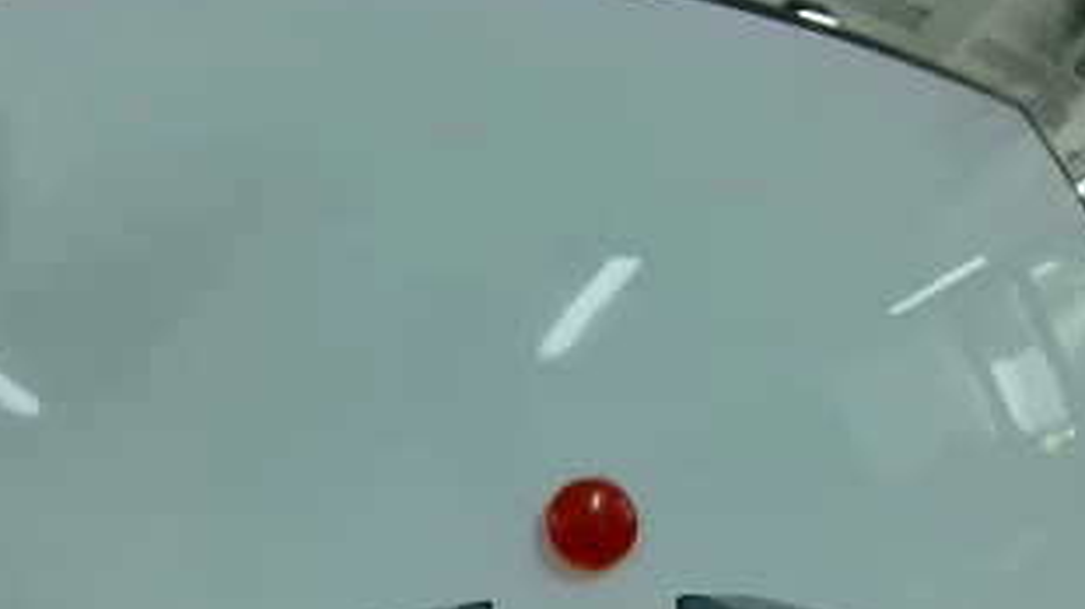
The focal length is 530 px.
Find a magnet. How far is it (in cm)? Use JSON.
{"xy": [593, 523], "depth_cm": 16.5}
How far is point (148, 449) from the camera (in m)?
0.133
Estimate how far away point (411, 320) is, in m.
0.180
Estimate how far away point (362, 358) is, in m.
0.169
